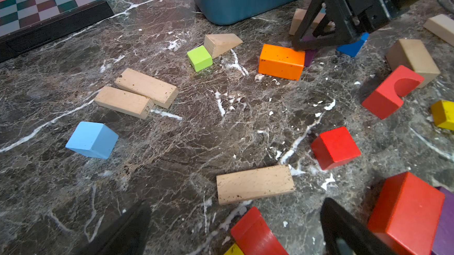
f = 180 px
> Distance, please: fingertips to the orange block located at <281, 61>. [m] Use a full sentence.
Measured at the fingertips, my distance to the orange block located at <281, 61> is 0.188 m.
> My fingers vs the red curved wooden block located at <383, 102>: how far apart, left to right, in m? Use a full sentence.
The left-right offset of the red curved wooden block located at <383, 102> with respect to the end effector is 0.174 m right.
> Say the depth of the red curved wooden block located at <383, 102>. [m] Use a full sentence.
The distance from the camera to the red curved wooden block located at <383, 102> is 0.203 m.
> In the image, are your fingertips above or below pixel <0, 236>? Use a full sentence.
The fingertips appear above pixel <0, 236> in the image.
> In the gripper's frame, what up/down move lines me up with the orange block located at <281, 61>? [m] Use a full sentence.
The up/down offset of the orange block located at <281, 61> from the tool axis, in the gripper frame, is 0.034 m up.
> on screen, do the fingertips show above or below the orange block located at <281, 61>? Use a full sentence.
The fingertips appear below the orange block located at <281, 61> in the image.
